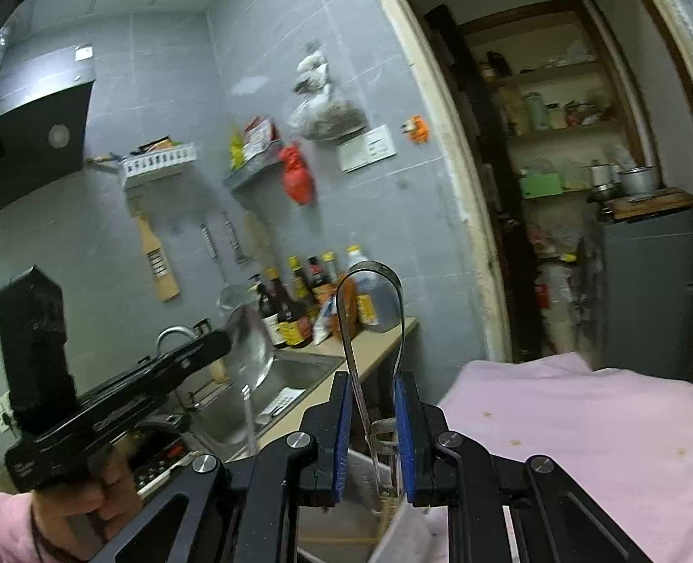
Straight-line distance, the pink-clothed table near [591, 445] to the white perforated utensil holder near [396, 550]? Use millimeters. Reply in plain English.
Straight-line distance, the pink-clothed table near [591, 445] to the white perforated utensil holder near [396, 550]: 304 millimetres.
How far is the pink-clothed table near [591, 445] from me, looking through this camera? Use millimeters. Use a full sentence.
Relative to the camera, the pink-clothed table near [591, 445] sits at a depth of 276 millimetres.
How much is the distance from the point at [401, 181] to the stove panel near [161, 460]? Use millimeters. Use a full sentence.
The vector from the point at [401, 181] to the stove panel near [161, 460] has a length of 870 millimetres.
